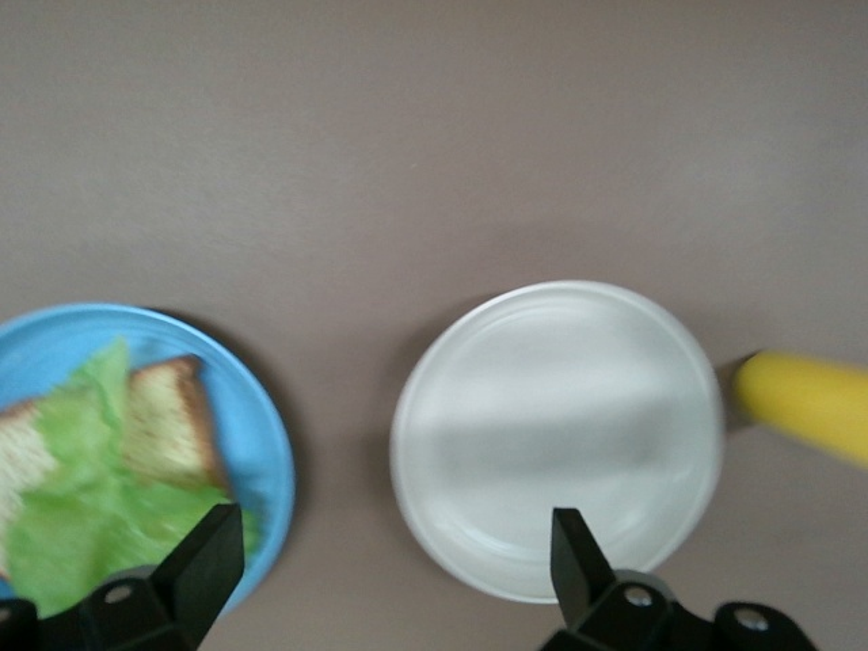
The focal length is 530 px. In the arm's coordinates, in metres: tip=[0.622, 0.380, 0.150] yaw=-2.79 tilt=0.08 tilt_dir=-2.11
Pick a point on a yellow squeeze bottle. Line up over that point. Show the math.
Yellow squeeze bottle: at (811, 399)
Where the gripper would land: (401, 415)
Offset right in the picture ≈ 0.218 m
Offset up in the picture ≈ 0.011 m
Picture right, in the arm's axes = (cos(yaw), sin(yaw)) = (cos(-2.79), sin(-2.79)) = (-0.939, -0.344)
Picture up, in the arm's axes = (-sin(yaw), cos(yaw)) = (0.344, -0.939)
Move = offset right × picture right + offset up × picture up = 0.218 × (-0.939, -0.344) + 0.011 × (0.344, -0.939) = (-0.201, -0.085) m
Goal = tip + move = (0.622, 0.380) + (-0.201, -0.085) = (0.421, 0.295) m
Length of the move = √((-0.201)² + (-0.085)²) = 0.218 m
Lined up already (within 0.02 m)? 0.218 ≥ 0.02, so no
